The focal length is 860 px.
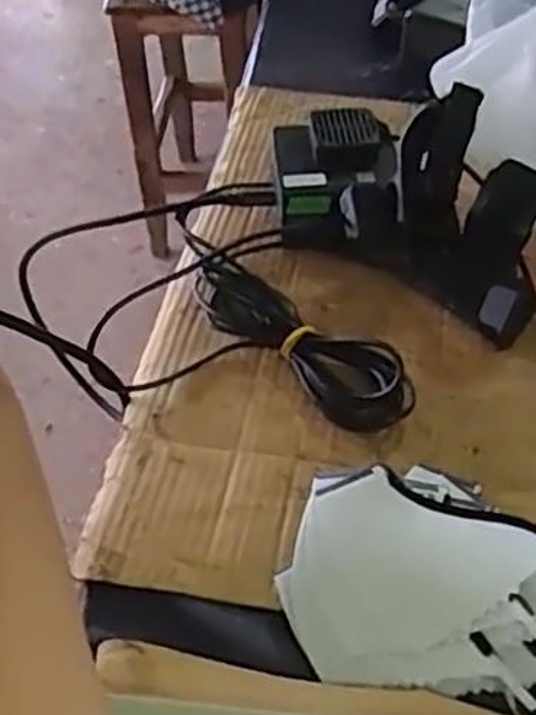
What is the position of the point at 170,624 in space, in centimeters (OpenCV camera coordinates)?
(-4.2, 11.6, 37.9)

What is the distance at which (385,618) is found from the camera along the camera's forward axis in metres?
0.346

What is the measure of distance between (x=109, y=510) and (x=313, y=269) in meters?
0.195

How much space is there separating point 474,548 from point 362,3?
560mm

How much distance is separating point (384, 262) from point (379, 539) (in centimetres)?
20.2

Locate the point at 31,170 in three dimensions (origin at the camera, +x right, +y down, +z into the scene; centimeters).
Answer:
(-50.9, -40.3, 187.2)

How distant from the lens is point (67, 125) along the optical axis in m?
1.916

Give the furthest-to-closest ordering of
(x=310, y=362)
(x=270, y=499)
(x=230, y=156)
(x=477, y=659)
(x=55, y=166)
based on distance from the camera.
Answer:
1. (x=55, y=166)
2. (x=230, y=156)
3. (x=310, y=362)
4. (x=270, y=499)
5. (x=477, y=659)

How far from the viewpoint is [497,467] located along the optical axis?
0.426 meters

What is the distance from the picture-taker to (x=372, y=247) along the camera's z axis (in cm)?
50.7

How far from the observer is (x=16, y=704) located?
0.890 ft

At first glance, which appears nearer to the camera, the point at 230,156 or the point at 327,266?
the point at 327,266

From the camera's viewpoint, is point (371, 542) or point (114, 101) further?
point (114, 101)

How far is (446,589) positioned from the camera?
338 mm

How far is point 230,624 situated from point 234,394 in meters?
0.129

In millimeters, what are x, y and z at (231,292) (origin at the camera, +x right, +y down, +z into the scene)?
(-21, -37, 496)

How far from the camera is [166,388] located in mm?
468

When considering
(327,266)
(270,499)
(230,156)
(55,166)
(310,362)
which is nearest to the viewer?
(270,499)

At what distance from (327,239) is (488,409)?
5.75 inches

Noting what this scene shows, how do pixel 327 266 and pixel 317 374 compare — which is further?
pixel 327 266

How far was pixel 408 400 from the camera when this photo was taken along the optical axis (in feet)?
1.452

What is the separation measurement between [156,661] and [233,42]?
1063 millimetres

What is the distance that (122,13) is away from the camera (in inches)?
50.08
